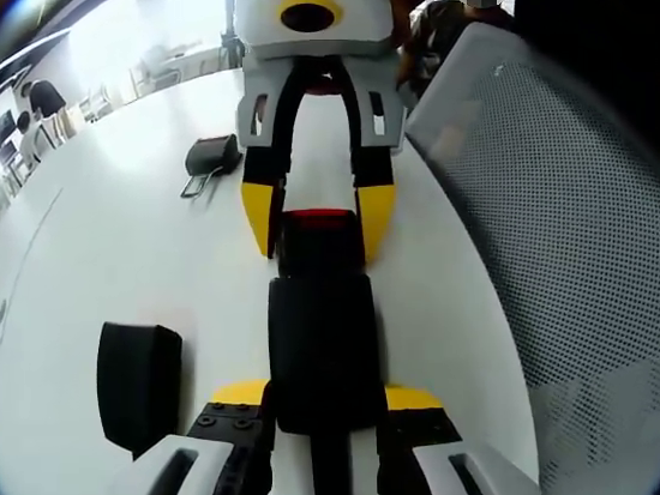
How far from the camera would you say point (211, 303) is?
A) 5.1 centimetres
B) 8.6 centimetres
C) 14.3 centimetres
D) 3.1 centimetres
C) 14.3 centimetres
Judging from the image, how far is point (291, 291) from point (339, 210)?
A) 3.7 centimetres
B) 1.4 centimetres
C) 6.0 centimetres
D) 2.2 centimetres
C) 6.0 centimetres
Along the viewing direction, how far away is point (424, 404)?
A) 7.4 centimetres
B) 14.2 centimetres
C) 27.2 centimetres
A) 7.4 centimetres
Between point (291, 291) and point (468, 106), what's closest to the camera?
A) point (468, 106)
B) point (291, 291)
B) point (291, 291)
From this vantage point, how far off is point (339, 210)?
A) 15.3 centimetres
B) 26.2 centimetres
A) 15.3 centimetres
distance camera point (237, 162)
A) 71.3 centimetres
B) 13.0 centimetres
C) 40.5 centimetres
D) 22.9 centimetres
D) 22.9 centimetres
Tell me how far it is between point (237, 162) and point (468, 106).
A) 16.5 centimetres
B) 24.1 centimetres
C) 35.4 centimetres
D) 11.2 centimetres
B) 24.1 centimetres
